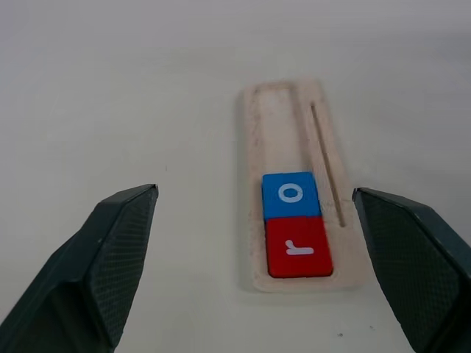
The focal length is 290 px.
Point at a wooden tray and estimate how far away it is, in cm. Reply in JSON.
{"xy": [288, 129], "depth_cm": 20.4}
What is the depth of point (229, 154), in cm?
19.7
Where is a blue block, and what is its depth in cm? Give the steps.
Location: (288, 193)
Endpoints: (263, 197), (316, 193)
Size in pixels = sqrt((316 - 263)^2 + (197 - 193)^2) = 53 px
Real size ≈ 3.1 cm
Depth = focal length * real size / size in pixels = 290 * 3.1 / 53 = 17.0 cm
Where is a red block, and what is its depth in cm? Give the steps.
Location: (298, 251)
Endpoints: (266, 248), (328, 245)
Size in pixels = sqrt((328 - 266)^2 + (248 - 245)^2) = 62 px
Real size ≈ 3.2 cm
Depth = focal length * real size / size in pixels = 290 * 3.2 / 62 = 15.0 cm
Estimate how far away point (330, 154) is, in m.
0.186
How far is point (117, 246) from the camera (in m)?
0.068
